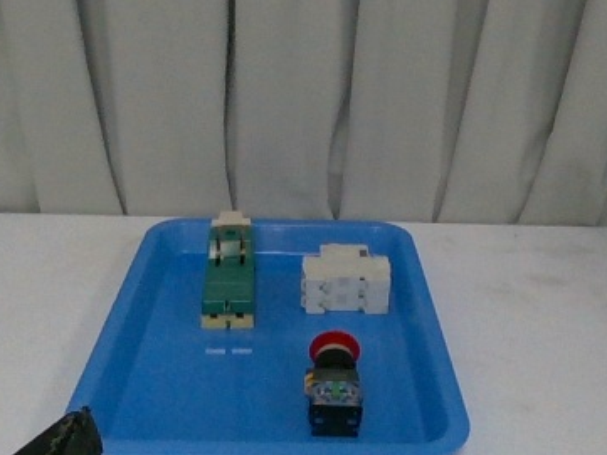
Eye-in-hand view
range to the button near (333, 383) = 18 in
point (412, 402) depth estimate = 19 in
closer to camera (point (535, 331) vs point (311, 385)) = Point (311, 385)
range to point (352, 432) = 17 in
